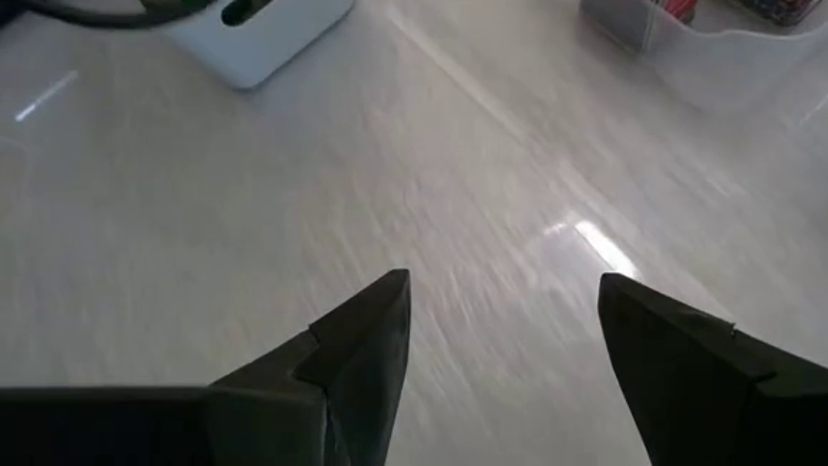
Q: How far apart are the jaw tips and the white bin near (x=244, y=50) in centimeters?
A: 30.5 cm
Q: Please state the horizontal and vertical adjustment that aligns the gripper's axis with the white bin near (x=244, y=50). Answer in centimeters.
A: left by 16.8 cm, up by 4.7 cm
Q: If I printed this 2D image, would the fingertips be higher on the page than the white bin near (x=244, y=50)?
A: no
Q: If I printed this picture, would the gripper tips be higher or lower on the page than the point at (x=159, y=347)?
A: higher
